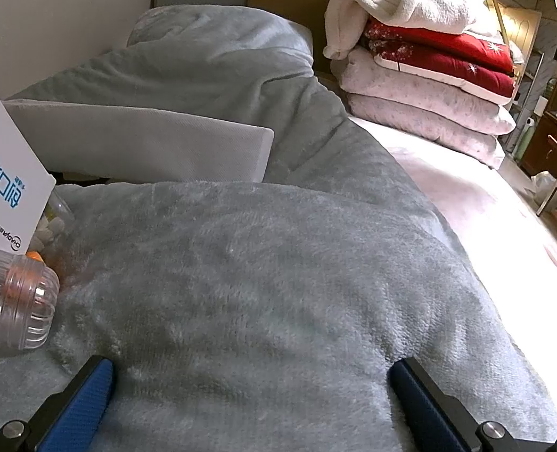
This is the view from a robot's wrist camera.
(1) Estimate the distance from the camera to the spot at pixel (120, 2). Measure in centimeters.
Solution: 95.0 cm
(2) Distance of the spot at pixel (174, 210) from camera < 40 cm? (yes/no)
Solution: yes
(3) Which object lies further away from the lens, the spot at pixel (117, 426) or the spot at pixel (393, 104)?
Solution: the spot at pixel (393, 104)
